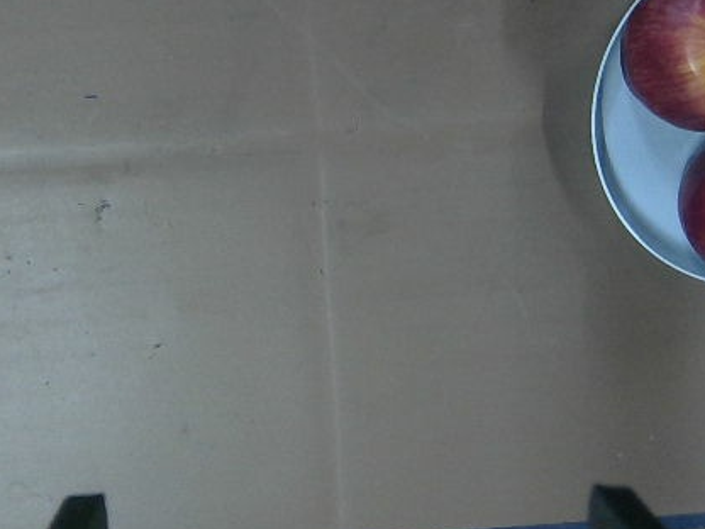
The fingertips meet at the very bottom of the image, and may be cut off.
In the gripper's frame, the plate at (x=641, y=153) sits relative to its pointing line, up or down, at 6.7 centimetres up.
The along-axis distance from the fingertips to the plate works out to 26.9 centimetres.
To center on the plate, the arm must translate right.
